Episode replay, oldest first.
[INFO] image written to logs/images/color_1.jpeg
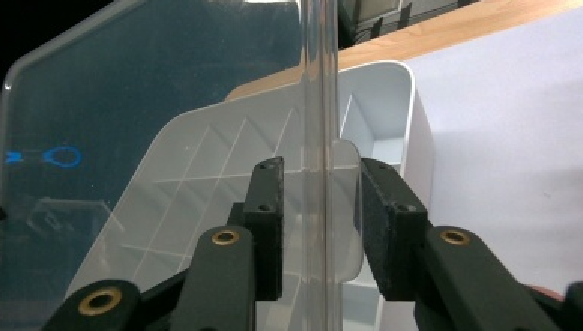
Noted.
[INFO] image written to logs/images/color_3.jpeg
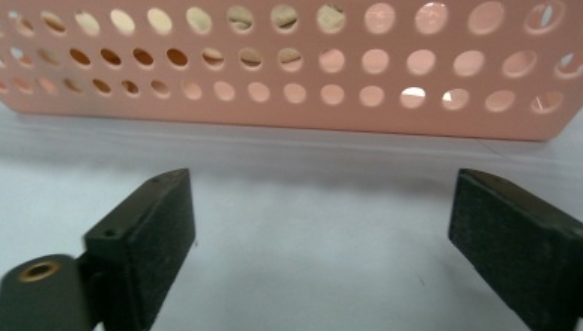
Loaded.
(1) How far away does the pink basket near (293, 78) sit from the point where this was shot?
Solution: Relative to the camera, the pink basket near (293, 78) sits at a depth of 124 mm.
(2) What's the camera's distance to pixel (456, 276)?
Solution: Pixel (456, 276) is at a depth of 101 mm.
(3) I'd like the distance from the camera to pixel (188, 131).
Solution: Seen from the camera, pixel (188, 131) lies at a depth of 156 mm.
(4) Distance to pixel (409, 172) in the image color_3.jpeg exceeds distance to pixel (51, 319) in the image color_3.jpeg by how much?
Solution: Pixel (409, 172) in the image color_3.jpeg is more remote from the camera than pixel (51, 319) in the image color_3.jpeg by 78 mm.
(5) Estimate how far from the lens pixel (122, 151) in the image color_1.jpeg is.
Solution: The scene depth at pixel (122, 151) in the image color_1.jpeg is 222 mm.
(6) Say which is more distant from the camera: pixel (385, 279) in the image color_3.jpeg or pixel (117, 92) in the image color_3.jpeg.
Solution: Between pixel (385, 279) in the image color_3.jpeg and pixel (117, 92) in the image color_3.jpeg, the object deeper in the scene is pixel (117, 92) in the image color_3.jpeg.
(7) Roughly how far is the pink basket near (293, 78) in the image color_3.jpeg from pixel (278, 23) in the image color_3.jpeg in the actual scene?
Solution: From the pink basket near (293, 78) in the image color_3.jpeg to pixel (278, 23) in the image color_3.jpeg it is 22 mm.
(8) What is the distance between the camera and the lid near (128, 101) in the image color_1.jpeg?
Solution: The lid near (128, 101) in the image color_1.jpeg has a depth from the camera of 215 mm.
